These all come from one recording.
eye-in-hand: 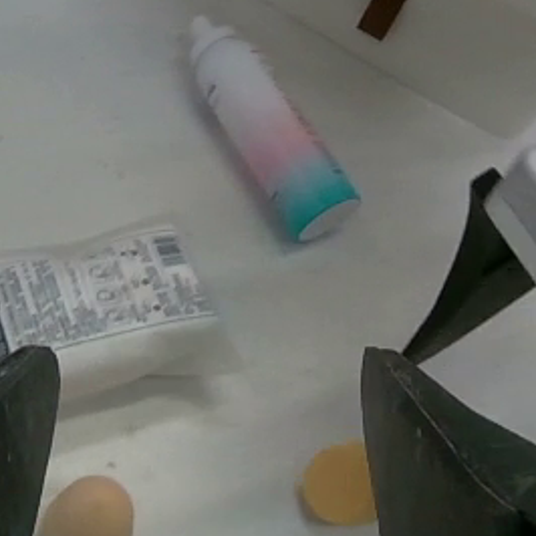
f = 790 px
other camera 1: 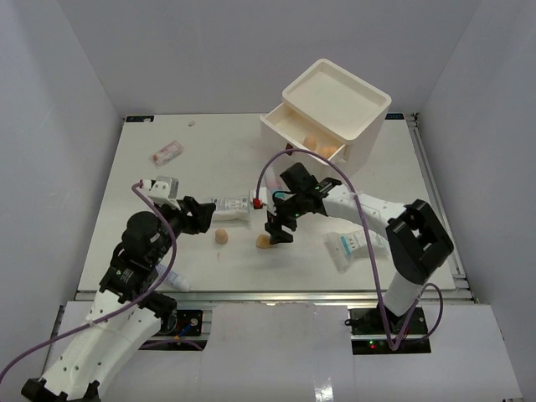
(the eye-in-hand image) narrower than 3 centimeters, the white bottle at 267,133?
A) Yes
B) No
B
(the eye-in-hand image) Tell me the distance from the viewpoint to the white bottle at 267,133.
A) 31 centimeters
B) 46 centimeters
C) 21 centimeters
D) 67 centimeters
B
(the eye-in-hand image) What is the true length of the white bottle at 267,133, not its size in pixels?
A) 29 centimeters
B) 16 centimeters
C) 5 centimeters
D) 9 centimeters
B
